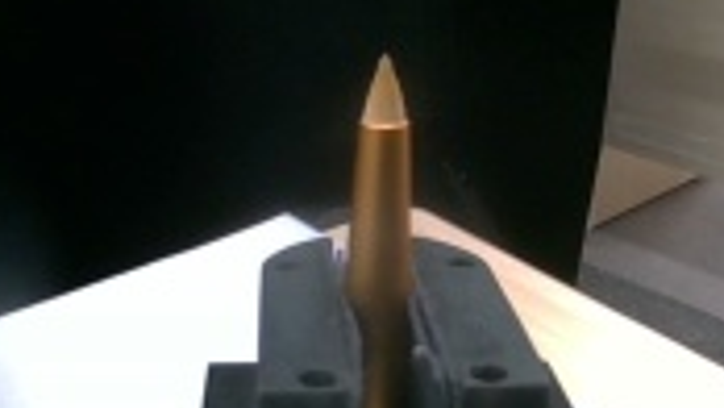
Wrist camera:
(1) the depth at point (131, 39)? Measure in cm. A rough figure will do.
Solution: 131 cm
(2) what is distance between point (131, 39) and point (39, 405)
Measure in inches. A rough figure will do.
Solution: 37 in
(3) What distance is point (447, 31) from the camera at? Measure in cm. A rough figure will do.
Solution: 148 cm
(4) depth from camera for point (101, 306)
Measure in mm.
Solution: 529 mm
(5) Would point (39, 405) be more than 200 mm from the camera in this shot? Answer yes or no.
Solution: yes
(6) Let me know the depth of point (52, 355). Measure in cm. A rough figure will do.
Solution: 48 cm
